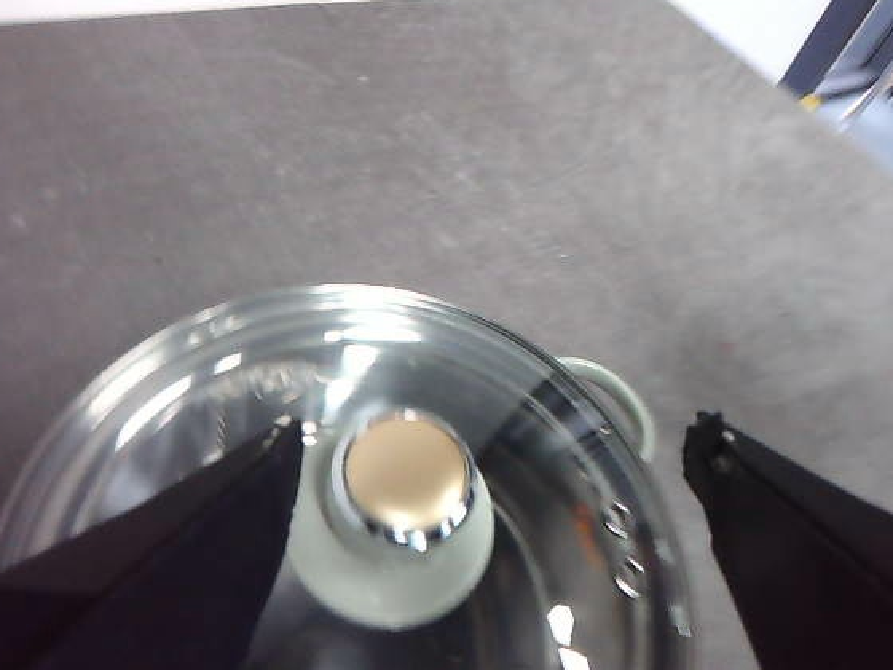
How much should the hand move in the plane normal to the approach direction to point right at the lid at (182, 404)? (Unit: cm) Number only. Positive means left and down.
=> 12.6, 7.3
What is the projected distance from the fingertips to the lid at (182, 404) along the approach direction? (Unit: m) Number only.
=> 0.144
